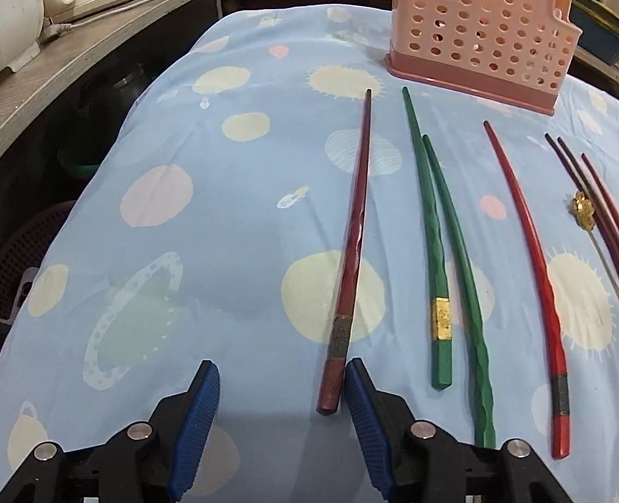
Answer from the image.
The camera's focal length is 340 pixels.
The range from the camera to point <297, 223> is 16.9 centimeters.
Between point <467, 39> and point <316, 58>, the one that lies farther from the camera is point <316, 58>.
The camera is separated from point <135, 182> by 18.8 centimeters.
As for point <283, 212> and point <530, 143>, the farther away is point <530, 143>.
